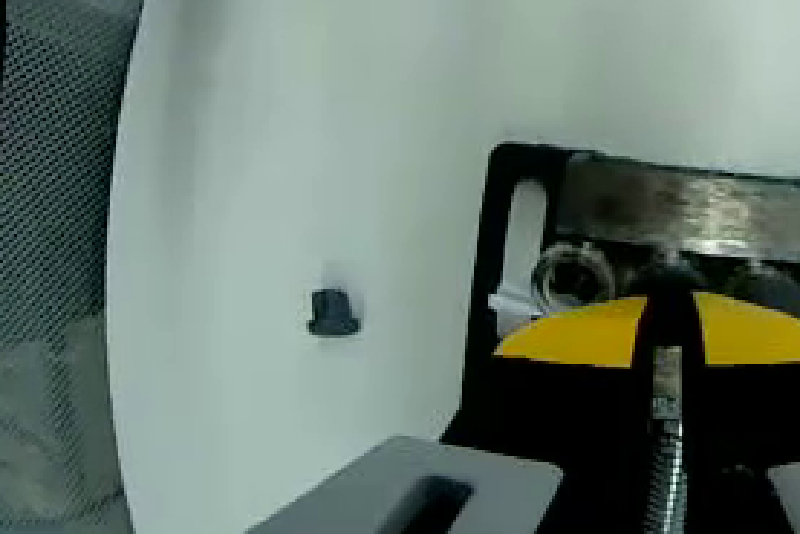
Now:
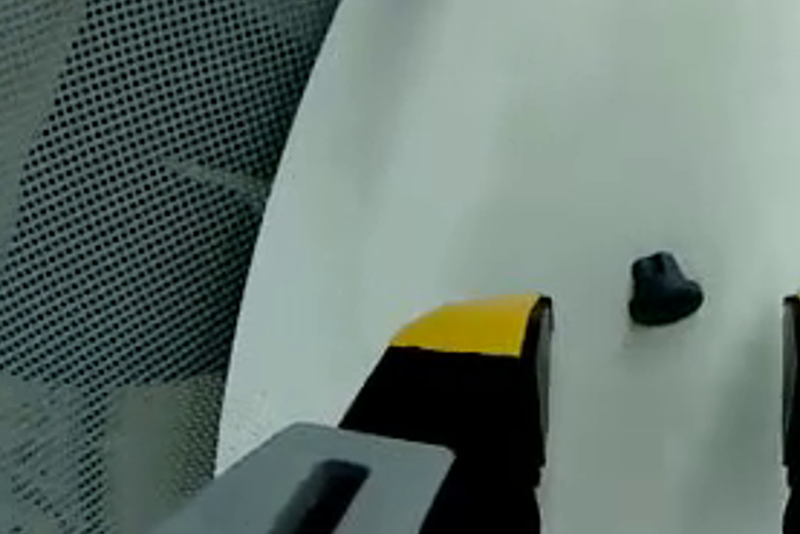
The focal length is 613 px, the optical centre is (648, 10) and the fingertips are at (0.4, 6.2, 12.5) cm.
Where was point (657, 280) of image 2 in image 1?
[324, 312]
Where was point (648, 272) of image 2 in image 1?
[320, 304]
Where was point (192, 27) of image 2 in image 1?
[36, 77]
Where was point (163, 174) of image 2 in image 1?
[42, 185]
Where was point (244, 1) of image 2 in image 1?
[67, 47]
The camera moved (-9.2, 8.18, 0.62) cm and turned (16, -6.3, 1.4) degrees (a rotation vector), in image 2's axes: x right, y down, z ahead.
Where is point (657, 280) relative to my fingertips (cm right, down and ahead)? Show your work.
Same point in image 1: (324, 312)
Lens distortion: too large to triangulate
Depth ~ 13.7 cm
Right of the camera ~ 0.2 cm
Down from the camera ~ 6.5 cm
Offset = (right, down, depth) - fingertips = (0.2, 6.5, 13.7) - (0.4, 6.2, 12.5) = (-0.2, 0.3, 1.2) cm
If I closed now, would that point be between the fingertips? maybe
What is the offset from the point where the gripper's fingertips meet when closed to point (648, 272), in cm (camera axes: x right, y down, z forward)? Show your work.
Same point in image 1: (320, 304)
Lens distortion: too large to triangulate
Depth ~ 14.0 cm
Right of the camera ~ 0.0 cm
Down from the camera ~ 6.4 cm
Offset = (right, down, depth) - fingertips = (0.0, 6.4, 14.0) - (0.4, 6.2, 12.5) = (-0.4, 0.2, 1.5) cm
If I closed now, would that point be between the fingertips? maybe
